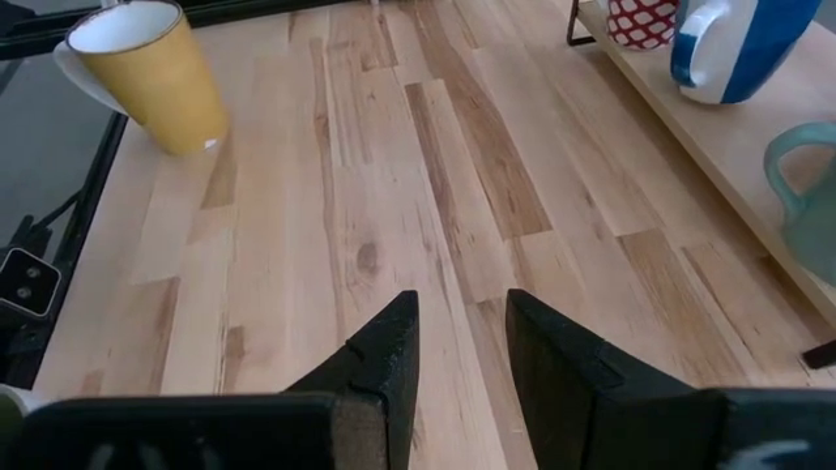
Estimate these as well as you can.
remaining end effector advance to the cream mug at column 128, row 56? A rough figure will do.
~11 inches
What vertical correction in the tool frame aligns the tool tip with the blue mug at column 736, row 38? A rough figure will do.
3 inches up
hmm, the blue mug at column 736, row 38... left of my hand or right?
right
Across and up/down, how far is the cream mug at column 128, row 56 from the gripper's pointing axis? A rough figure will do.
10 inches left and 3 inches up
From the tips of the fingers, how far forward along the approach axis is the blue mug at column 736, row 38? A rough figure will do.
~9 inches
